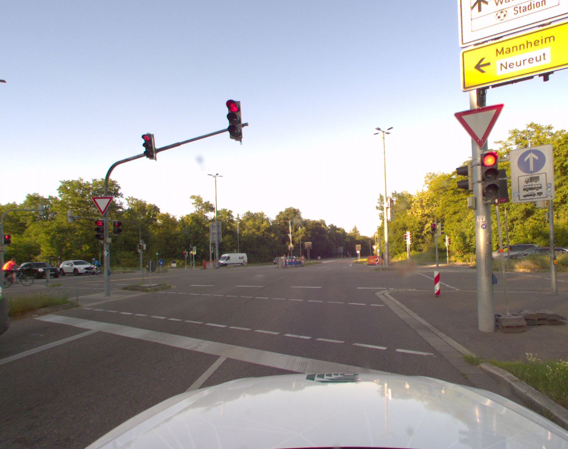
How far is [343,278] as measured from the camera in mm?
17286

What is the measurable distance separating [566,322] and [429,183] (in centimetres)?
6677

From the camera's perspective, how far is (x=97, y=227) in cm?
6999

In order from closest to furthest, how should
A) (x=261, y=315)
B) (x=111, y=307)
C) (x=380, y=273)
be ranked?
(x=261, y=315) → (x=111, y=307) → (x=380, y=273)

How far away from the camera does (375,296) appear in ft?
33.2

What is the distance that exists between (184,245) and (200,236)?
3.59 meters

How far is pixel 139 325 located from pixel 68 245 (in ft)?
279

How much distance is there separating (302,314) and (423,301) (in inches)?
149

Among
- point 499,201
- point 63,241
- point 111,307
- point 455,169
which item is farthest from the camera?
point 63,241

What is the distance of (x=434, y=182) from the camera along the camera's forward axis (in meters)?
62.3

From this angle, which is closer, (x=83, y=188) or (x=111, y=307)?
(x=111, y=307)

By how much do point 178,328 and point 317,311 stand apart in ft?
10.6

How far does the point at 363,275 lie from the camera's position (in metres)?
18.3

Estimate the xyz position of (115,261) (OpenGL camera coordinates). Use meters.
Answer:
(-31.80, -7.27, -66.89)

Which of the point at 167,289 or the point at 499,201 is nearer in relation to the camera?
the point at 499,201

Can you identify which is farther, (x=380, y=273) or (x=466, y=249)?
(x=466, y=249)

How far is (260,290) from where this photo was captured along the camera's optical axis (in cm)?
1338

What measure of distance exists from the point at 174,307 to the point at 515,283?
12417 mm

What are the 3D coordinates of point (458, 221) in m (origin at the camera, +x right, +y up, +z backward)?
(27.43, 0.51, -47.42)

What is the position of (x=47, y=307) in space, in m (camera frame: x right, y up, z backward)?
(-6.78, -2.43, -10.29)

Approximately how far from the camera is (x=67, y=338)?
257 inches

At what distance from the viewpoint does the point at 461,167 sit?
5988 mm

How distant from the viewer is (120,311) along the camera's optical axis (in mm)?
9576
